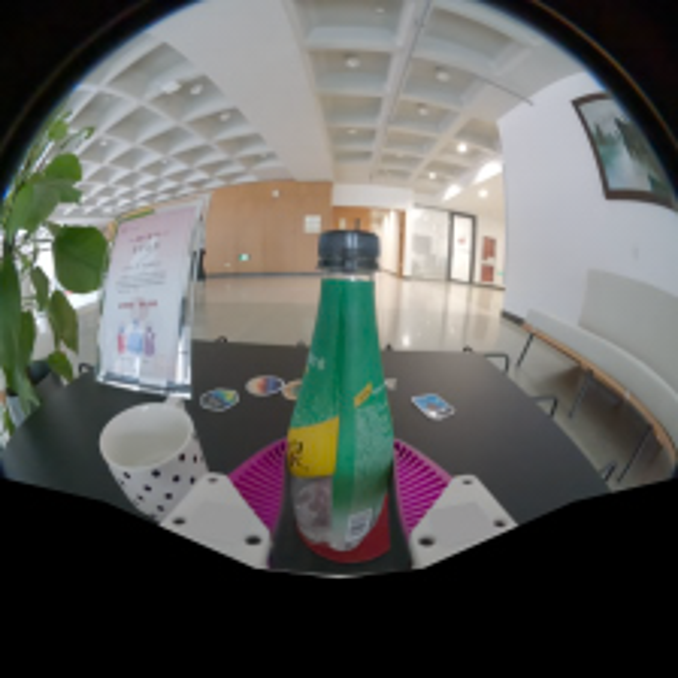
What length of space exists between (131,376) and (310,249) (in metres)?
6.536

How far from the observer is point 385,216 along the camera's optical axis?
6245mm

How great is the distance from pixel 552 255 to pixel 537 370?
1.323 m

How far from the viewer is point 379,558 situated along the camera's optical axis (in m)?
0.143

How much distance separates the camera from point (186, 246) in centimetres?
34.5

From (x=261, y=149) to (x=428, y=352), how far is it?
5572 mm

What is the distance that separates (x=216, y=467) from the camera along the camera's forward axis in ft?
0.747

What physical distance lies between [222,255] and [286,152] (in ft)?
10.950

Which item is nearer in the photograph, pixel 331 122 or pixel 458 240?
pixel 331 122

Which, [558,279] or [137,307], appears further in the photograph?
[558,279]

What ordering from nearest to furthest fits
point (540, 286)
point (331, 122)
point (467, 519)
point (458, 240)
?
point (467, 519), point (540, 286), point (331, 122), point (458, 240)

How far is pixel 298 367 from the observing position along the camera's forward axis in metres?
0.479

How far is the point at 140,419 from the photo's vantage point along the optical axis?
17.3cm

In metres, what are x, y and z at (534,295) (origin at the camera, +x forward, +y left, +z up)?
(2.262, -2.115, 0.468)

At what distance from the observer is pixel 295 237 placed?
6.356m

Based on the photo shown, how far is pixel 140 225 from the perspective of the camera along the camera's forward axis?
343mm

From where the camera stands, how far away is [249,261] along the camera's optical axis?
6.451 m

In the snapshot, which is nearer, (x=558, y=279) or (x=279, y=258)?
(x=558, y=279)

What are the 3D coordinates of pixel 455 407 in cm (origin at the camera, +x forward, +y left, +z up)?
(36.0, -17.4, -10.3)

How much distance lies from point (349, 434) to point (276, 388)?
0.311 meters

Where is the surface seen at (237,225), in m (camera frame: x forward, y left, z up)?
(6.234, 2.705, 3.002)

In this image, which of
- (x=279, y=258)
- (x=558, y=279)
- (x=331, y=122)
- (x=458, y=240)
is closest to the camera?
(x=558, y=279)

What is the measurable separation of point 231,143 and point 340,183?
10.289ft
